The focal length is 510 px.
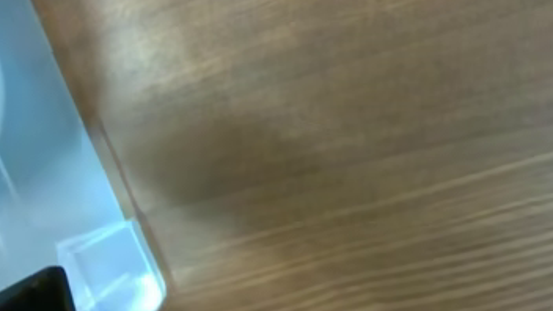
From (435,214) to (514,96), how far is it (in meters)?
0.092

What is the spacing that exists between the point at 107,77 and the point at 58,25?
5.1cm

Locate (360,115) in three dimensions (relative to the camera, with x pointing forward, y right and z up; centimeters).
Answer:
(33.2, 5.6, 2.7)

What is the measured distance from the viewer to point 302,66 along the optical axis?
0.334m

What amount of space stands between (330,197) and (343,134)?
0.045 metres

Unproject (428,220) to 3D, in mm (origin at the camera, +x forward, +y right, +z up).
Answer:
(338, 102, -43)

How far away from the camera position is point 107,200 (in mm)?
397

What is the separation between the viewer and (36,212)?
0.362 meters

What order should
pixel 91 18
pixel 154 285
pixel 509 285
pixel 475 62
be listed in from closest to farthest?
pixel 475 62, pixel 509 285, pixel 91 18, pixel 154 285

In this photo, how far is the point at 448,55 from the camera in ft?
1.005

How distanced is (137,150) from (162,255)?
0.082 metres

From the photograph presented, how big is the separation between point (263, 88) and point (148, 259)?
16.1 centimetres

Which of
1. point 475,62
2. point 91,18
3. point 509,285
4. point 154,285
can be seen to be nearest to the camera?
point 475,62

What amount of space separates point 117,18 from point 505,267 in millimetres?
315

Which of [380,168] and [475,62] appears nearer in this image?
[475,62]

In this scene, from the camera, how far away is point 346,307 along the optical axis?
0.371m

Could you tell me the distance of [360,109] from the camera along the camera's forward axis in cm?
33.1

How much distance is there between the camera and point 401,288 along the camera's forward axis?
0.356m

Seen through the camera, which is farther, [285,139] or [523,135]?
[285,139]

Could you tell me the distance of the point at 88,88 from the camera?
1.252ft

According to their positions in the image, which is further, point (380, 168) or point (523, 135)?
point (380, 168)

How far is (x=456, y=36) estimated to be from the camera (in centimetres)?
30.2

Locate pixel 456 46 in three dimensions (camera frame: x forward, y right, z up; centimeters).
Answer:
(30.4, 11.2, 6.8)
